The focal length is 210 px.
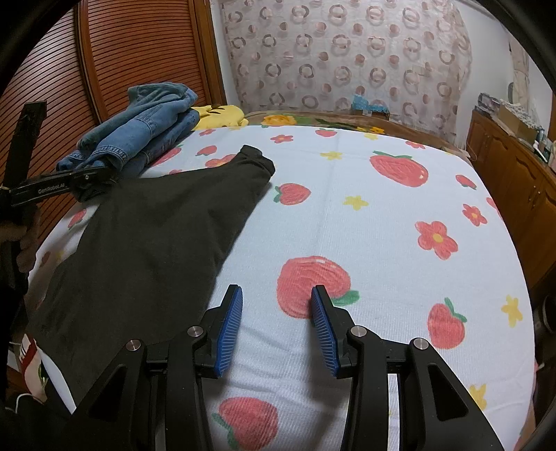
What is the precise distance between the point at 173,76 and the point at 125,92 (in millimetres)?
296

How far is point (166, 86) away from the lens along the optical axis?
0.278 meters

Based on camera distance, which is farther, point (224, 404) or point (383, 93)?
point (383, 93)

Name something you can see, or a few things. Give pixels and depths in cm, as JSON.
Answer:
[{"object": "yellow soft toy", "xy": [219, 116], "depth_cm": 87.2}, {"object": "bed", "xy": [382, 222], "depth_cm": 15.3}]

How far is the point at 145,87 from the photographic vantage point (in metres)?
0.276

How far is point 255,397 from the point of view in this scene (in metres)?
0.084

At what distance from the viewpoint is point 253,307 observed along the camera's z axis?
118mm

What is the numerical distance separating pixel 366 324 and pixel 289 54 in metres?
1.895

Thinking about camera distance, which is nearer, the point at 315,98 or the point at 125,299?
the point at 125,299

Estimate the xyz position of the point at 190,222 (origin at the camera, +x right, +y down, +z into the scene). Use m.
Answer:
(-0.065, -0.011, 0.151)

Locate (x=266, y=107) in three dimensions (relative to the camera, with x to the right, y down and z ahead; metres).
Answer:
(-0.119, -1.138, 1.677)

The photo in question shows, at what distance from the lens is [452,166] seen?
21.0cm

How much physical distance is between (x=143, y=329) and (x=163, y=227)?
83 mm

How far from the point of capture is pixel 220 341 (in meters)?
0.074

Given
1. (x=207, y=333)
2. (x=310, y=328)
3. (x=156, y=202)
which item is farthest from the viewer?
(x=156, y=202)

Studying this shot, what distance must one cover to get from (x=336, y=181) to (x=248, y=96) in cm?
193.2

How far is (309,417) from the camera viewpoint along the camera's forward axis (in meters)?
0.075

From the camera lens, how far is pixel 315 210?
0.168m
